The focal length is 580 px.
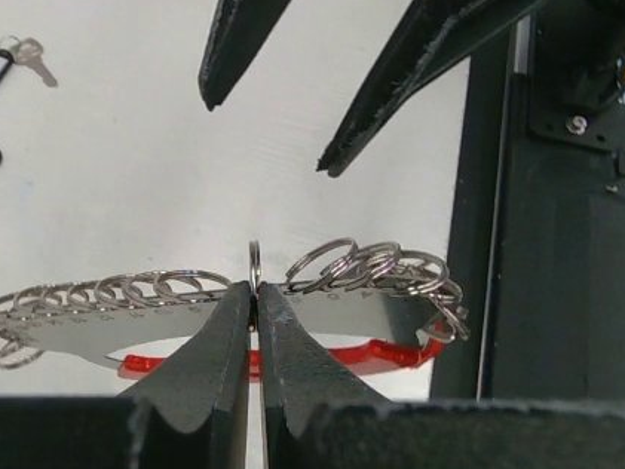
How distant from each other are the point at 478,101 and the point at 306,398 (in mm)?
445

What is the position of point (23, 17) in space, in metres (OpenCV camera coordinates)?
(-0.236, -0.177, 0.451)

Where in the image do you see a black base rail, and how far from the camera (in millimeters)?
[524,235], 434 millimeters

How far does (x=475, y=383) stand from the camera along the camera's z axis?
0.39 meters

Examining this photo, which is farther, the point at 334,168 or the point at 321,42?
the point at 321,42

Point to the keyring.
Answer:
[376,267]

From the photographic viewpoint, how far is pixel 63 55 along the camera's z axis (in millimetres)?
441

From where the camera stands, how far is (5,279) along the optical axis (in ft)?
1.21

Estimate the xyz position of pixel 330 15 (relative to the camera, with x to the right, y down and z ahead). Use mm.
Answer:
(14, -184, 492)

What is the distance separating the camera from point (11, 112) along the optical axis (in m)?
0.42

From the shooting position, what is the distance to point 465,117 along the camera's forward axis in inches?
18.66

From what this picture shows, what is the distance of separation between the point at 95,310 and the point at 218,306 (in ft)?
0.21

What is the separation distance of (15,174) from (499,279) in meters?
0.35

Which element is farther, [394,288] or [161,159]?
[161,159]

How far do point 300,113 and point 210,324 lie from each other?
13.99 inches

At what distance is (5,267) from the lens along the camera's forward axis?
1.217ft

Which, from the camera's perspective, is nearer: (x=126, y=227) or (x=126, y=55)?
(x=126, y=227)

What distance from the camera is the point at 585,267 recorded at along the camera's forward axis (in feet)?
1.41

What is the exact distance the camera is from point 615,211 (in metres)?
0.45
